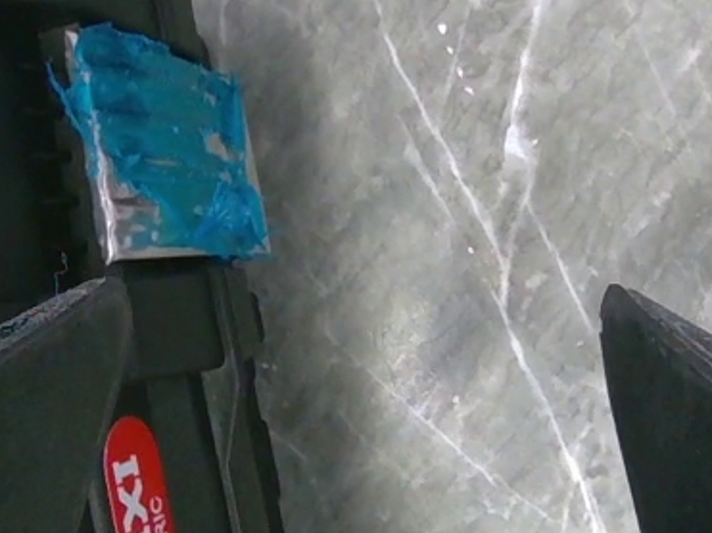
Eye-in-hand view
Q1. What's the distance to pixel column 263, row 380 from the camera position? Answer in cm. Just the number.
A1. 36.5

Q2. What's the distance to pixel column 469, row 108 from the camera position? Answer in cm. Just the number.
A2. 34.4

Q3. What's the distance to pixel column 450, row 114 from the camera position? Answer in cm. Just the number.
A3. 34.7

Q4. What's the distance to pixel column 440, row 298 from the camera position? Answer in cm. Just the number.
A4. 34.7

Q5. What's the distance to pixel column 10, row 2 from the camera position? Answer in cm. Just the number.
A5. 21.2

